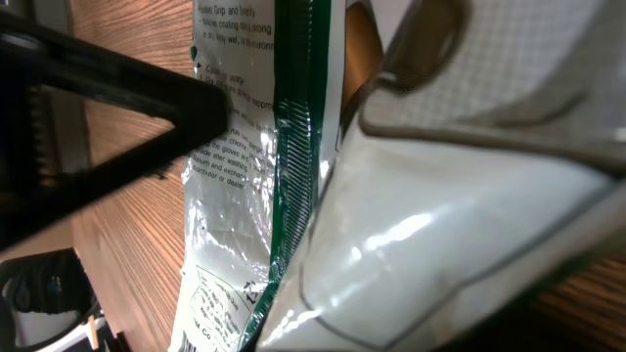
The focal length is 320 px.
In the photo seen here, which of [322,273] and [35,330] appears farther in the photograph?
[35,330]

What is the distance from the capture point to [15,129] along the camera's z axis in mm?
88

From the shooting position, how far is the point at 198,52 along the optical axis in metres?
0.131

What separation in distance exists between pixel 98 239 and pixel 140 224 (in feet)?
0.764

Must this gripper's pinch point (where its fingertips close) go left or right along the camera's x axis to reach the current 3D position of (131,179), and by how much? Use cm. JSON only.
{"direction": "left", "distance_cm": 5.5}

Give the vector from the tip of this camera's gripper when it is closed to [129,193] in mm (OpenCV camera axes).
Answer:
(-147, -20, 163)

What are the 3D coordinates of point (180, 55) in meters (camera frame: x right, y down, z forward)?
(-0.061, -0.056, 0.148)

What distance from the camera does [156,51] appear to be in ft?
0.554

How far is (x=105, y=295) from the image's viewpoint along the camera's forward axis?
46.3 cm

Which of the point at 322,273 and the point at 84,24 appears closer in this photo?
the point at 322,273

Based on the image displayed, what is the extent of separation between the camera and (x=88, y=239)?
19.13 inches

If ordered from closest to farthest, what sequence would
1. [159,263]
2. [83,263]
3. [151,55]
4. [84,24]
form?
1. [151,55]
2. [159,263]
3. [84,24]
4. [83,263]

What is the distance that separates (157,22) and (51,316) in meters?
1.575

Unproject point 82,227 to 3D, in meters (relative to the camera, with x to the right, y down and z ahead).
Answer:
(-0.380, 0.087, 0.525)

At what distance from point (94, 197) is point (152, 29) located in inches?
4.62

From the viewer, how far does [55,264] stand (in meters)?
1.218

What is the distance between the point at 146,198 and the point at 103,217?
7.53 inches

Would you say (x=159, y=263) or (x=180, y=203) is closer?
(x=180, y=203)

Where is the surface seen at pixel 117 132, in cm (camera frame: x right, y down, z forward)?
(-15.5, -3.5, 25.5)

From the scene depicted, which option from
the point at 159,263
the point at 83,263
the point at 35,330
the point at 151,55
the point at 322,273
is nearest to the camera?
the point at 322,273

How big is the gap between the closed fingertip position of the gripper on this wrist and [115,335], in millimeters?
471

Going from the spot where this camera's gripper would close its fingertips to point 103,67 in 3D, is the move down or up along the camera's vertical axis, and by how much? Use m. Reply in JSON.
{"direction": "up", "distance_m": 0.065}

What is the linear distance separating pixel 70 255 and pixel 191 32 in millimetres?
1478

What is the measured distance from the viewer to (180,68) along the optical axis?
0.150 metres

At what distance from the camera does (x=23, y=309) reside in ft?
3.861

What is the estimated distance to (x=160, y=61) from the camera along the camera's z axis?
167mm
